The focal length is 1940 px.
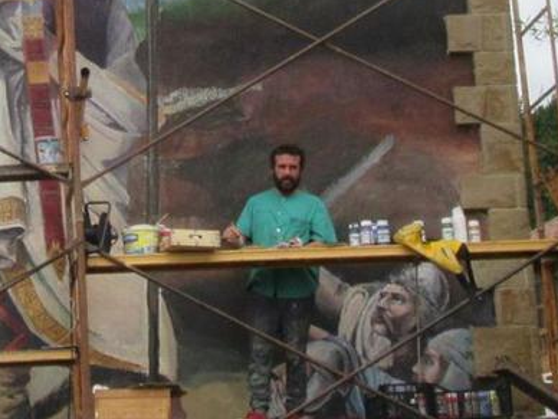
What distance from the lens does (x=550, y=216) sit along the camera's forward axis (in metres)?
43.1

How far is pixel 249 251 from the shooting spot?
11024 millimetres

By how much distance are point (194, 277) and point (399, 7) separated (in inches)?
87.0

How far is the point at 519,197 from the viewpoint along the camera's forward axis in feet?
40.6

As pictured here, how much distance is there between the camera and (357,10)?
12.5 metres

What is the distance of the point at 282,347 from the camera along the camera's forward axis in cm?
1129

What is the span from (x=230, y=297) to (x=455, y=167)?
1.67 metres

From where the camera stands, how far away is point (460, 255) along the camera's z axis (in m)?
11.1

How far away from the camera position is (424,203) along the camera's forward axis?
1235cm

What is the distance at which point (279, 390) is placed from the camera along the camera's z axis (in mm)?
11877

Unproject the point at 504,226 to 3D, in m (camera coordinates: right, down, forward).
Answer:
(1.41, 0.10, 12.32)

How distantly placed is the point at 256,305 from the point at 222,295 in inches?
12.9

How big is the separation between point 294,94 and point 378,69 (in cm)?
97

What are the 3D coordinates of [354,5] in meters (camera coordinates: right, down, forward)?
(0.49, -1.32, 12.55)

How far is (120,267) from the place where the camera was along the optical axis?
10906 millimetres

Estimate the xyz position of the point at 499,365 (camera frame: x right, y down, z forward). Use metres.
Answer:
(1.35, 0.95, 12.08)

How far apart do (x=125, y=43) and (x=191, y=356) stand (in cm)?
202

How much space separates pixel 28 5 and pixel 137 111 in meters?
0.98
